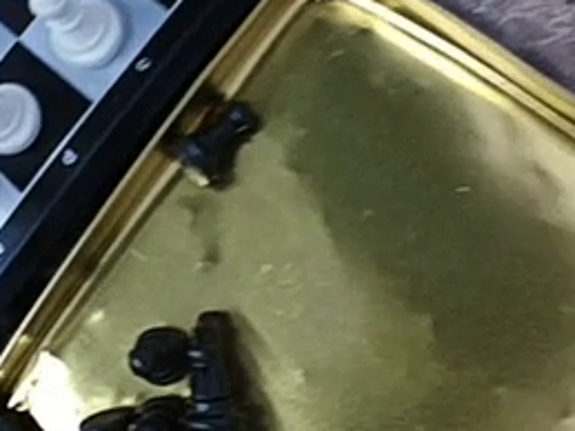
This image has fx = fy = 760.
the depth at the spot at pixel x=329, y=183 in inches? 8.0 inches
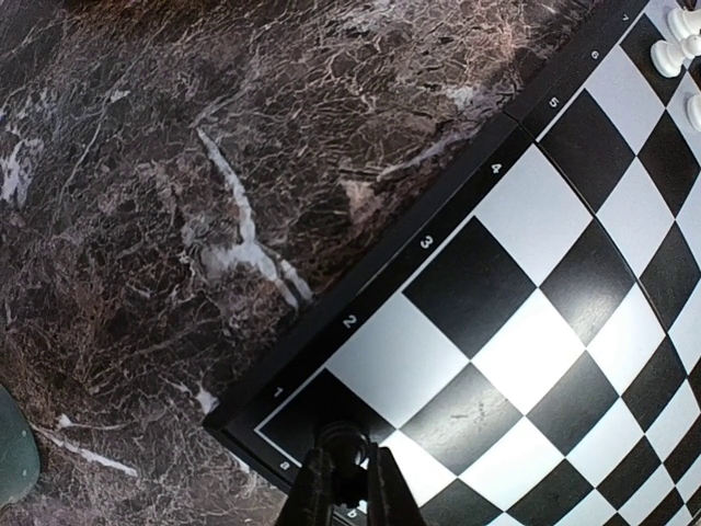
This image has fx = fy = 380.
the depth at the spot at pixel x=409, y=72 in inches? 4.6 inches
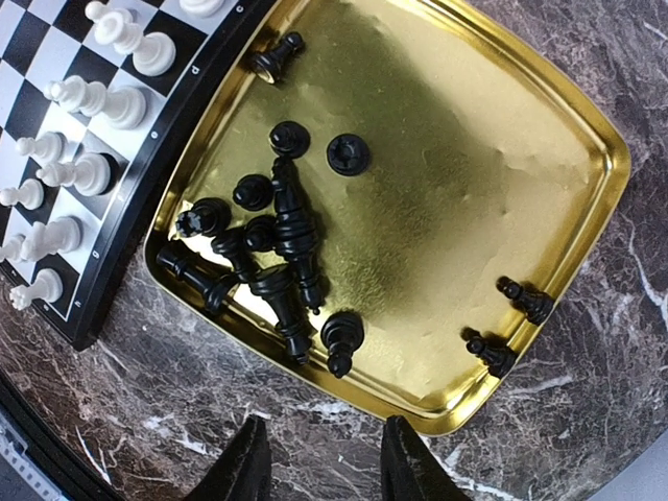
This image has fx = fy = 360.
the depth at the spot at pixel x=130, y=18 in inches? 4.7 inches
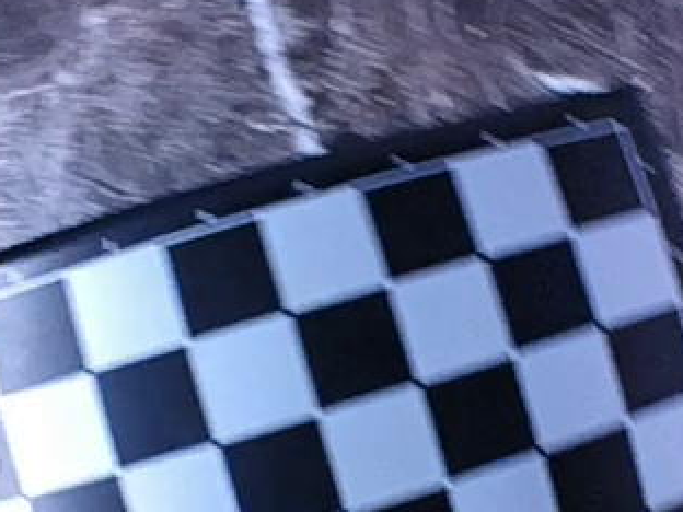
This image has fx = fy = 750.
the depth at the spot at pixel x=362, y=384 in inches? 8.7 inches
